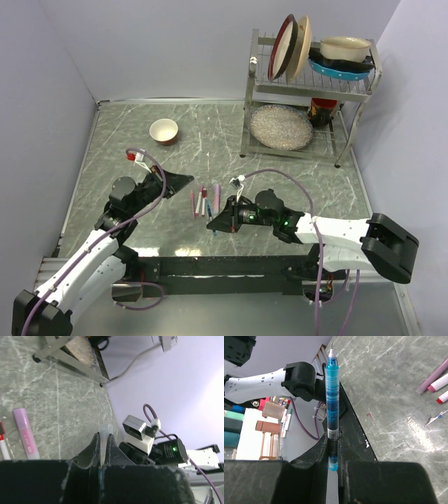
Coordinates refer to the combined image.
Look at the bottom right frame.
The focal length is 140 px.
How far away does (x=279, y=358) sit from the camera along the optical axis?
1.938 ft

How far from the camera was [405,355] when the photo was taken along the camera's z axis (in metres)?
0.266

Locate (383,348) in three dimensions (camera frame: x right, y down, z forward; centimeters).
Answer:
(10.4, -16.4, 31.5)

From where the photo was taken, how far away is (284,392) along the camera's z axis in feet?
1.199

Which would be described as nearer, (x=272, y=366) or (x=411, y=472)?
(x=411, y=472)

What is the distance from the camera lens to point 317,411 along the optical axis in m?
0.496

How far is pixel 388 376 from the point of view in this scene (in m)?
0.287

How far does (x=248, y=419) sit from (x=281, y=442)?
6.665 ft

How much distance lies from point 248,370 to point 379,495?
0.716 m

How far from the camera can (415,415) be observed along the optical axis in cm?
22.6

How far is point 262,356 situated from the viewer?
561 millimetres

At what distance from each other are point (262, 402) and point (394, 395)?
50.33 inches

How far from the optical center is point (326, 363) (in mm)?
530

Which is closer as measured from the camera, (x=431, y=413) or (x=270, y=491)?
(x=270, y=491)

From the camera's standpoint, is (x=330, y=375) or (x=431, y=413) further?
(x=431, y=413)

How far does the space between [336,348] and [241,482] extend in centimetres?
54.6

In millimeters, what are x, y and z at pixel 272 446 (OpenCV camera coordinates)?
(-1051, 437, 2169)
